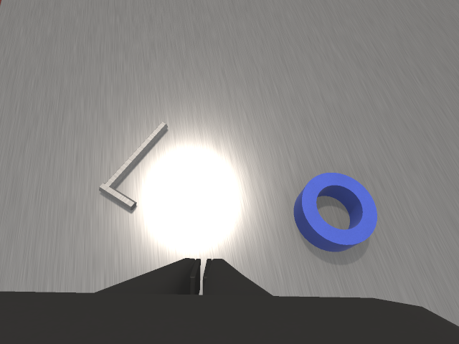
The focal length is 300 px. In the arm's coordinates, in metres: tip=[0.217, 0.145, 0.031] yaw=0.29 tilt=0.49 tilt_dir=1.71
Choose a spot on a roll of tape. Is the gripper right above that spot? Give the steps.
Roll of tape: pixel (348, 198)
Going straight down, the gripper lands at: (201, 285)
Offset right in the picture ~ 0.102 m
Offset up in the picture ~ 0.060 m
Picture right, in the arm's axes = (cos(yaw), sin(yaw)) = (cos(0.29), sin(0.29)) = (0.958, 0.286)
Picture up, in the arm's axes = (-sin(yaw), cos(yaw)) = (-0.286, 0.958)
Move = offset right * picture right + offset up * picture up = 0.102 * (0.958, 0.286) + 0.060 * (-0.286, 0.958) = (0.081, 0.087) m
Goal = tip + move = (0.217, 0.145) + (0.081, 0.087) = (0.298, 0.232) m
Distance to move = sqrt(0.081**2 + 0.087**2) = 0.119 m
Lined up (within 0.02 m)? 0.119 >= 0.02, so no
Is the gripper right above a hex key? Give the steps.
Hex key: pixel (125, 168)
Going straight down, the gripper lands at: (201, 285)
Offset right in the picture ~ -0.059 m
Offset up in the picture ~ 0.076 m
Picture right, in the arm's axes = (cos(yaw), sin(yaw)) = (cos(0.29), sin(0.29)) = (0.958, 0.286)
Picture up, in the arm's axes = (-sin(yaw), cos(yaw)) = (-0.286, 0.958)
Move = offset right * picture right + offset up * picture up = -0.059 * (0.958, 0.286) + 0.076 * (-0.286, 0.958) = (-0.078, 0.056) m
Goal = tip + move = (0.217, 0.145) + (-0.078, 0.056) = (0.139, 0.201) m
Distance to move = sqrt((-0.078)**2 + 0.056**2) = 0.096 m
Lined up (within 0.02 m)? 0.096 >= 0.02, so no
